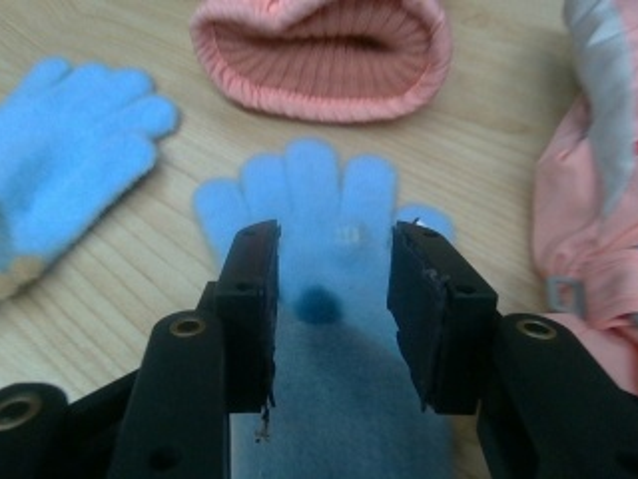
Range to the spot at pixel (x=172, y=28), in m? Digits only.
0.216
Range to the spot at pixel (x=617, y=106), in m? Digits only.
0.131
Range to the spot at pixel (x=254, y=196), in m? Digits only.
0.157
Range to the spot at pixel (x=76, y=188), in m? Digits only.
0.152
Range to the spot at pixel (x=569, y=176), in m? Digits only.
0.140
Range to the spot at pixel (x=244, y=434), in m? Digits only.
0.098
